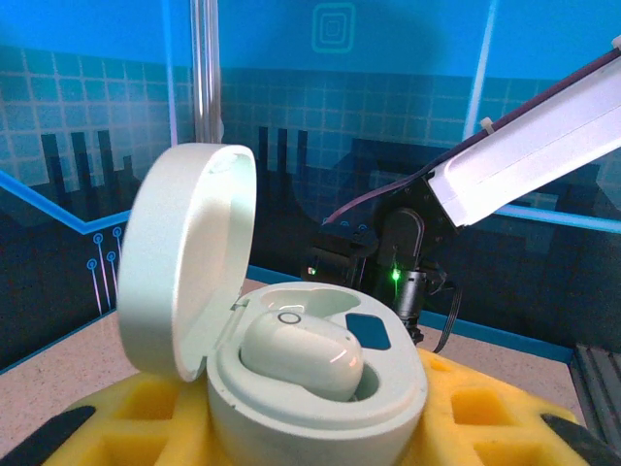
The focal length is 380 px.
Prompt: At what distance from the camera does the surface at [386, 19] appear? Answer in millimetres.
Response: 597 mm

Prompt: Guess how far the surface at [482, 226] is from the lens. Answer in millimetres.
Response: 626 mm

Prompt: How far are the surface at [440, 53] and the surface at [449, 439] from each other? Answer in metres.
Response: 0.632 m

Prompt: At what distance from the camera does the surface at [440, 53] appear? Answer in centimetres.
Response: 58.1 cm

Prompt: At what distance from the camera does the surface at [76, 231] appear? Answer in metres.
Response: 0.582 m

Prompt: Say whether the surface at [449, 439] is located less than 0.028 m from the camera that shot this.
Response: no

